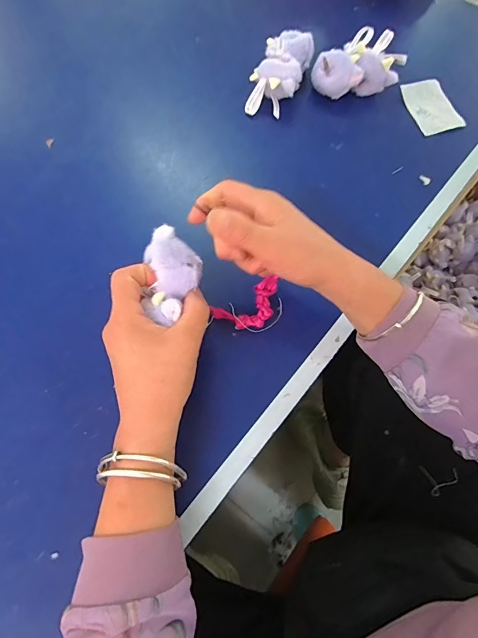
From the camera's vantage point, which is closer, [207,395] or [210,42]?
[207,395]

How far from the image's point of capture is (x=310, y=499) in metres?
0.814

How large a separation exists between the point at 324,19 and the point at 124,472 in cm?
67.9

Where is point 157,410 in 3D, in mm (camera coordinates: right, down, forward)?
(-62, 69, 280)

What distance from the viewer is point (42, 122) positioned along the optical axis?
47.9 centimetres

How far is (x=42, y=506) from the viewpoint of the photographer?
1.046 ft

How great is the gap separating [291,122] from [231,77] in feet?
0.380

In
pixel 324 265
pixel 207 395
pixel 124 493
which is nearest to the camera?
pixel 124 493

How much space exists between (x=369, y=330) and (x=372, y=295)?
3.7 cm

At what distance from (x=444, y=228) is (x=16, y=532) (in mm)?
1066

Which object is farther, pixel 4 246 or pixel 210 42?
pixel 210 42

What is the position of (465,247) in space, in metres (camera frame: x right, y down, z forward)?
(0.569, -0.180, 0.929)

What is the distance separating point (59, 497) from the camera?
32.2 centimetres

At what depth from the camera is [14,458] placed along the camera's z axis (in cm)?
33.5

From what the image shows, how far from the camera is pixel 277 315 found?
38.9 centimetres

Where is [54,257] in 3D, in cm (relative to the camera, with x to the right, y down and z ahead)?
(-20.1, -6.7, 40.3)

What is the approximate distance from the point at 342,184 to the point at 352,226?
0.057 meters

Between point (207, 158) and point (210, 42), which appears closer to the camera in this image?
point (207, 158)

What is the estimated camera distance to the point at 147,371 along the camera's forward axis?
284 mm

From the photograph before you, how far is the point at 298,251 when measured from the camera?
29.1cm

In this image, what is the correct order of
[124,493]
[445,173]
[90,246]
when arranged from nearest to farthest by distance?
[124,493] < [90,246] < [445,173]

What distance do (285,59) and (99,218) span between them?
311mm

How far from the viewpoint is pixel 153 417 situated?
280 mm
